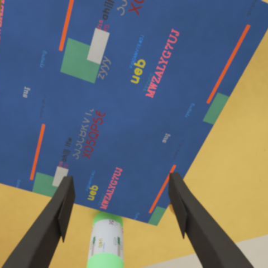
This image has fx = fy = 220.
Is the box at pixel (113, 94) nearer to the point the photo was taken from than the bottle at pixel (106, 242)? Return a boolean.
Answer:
True
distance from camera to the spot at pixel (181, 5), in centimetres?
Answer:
19 cm
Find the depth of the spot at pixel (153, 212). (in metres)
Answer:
0.27 m
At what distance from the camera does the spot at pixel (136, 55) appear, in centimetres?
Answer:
20 cm
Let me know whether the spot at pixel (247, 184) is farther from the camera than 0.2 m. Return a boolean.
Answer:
True
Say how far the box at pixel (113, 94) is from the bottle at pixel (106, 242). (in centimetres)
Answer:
17 cm
